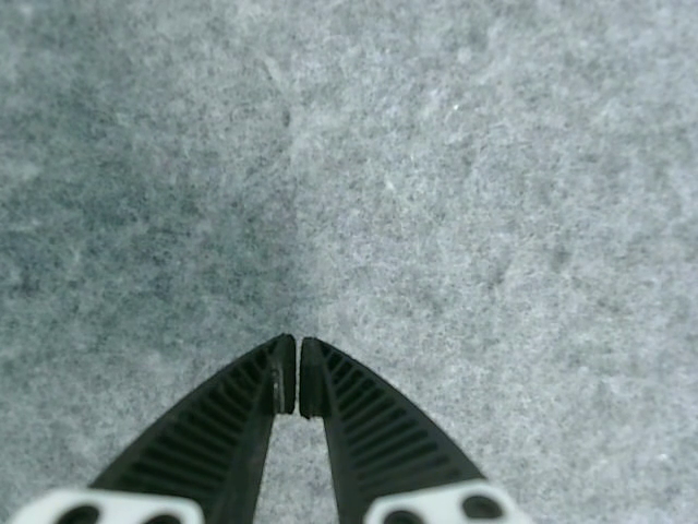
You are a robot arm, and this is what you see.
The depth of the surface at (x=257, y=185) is 136 millimeters.
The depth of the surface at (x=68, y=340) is 145 millimeters.
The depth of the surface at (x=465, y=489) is 77 millimeters.
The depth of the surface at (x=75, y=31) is 136 millimeters.
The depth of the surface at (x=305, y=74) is 132 millimeters.
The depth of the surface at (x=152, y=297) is 142 millimeters.
